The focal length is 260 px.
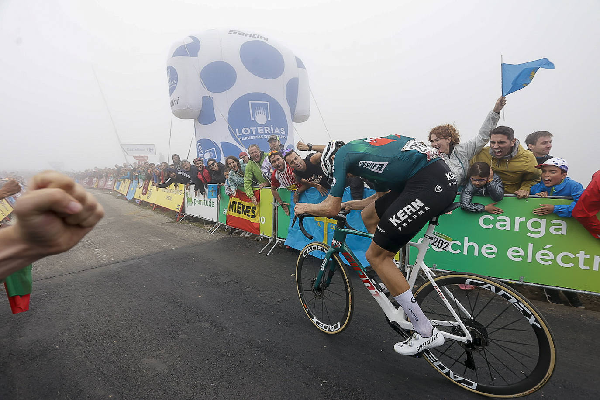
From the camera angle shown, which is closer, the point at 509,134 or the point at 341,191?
the point at 341,191

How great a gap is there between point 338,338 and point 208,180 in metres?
6.58

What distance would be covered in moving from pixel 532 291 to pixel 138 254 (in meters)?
6.67

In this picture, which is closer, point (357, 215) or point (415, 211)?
point (415, 211)

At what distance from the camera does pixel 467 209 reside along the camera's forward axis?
3496 mm

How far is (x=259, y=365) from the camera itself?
223 cm

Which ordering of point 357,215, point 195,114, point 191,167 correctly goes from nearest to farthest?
point 357,215 < point 191,167 < point 195,114

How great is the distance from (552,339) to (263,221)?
498cm

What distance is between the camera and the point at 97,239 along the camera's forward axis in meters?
6.93

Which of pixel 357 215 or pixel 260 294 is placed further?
pixel 357 215

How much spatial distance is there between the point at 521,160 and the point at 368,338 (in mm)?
3062

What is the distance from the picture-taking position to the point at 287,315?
299cm

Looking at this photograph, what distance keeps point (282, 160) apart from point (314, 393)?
378 cm

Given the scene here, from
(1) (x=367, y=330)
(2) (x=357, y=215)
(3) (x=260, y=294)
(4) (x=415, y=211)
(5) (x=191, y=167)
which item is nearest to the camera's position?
(4) (x=415, y=211)

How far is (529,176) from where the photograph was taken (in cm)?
349

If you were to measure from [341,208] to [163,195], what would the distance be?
10.7m

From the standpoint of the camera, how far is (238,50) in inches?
493

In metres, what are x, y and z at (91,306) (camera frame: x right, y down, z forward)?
(-2.62, 1.34, 3.33)

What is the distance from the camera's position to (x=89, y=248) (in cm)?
609

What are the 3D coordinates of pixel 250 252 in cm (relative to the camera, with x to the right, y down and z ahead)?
(-101, 107, 536)

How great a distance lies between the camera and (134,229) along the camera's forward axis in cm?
787

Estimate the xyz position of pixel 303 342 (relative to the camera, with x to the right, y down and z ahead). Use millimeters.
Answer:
(31, 1356, 2518)

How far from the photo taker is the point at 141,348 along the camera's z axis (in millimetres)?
2480
